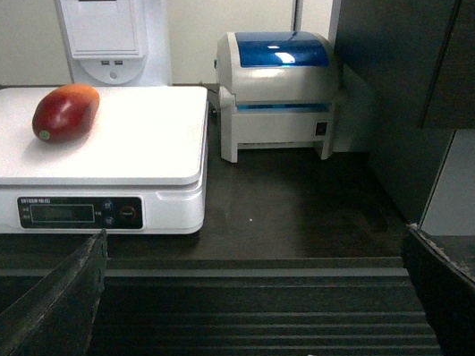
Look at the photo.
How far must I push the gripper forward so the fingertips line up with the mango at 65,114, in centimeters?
around 29.2 centimeters
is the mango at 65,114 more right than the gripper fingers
no
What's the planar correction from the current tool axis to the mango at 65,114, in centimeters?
17.9 centimeters left, then 8.3 centimeters down
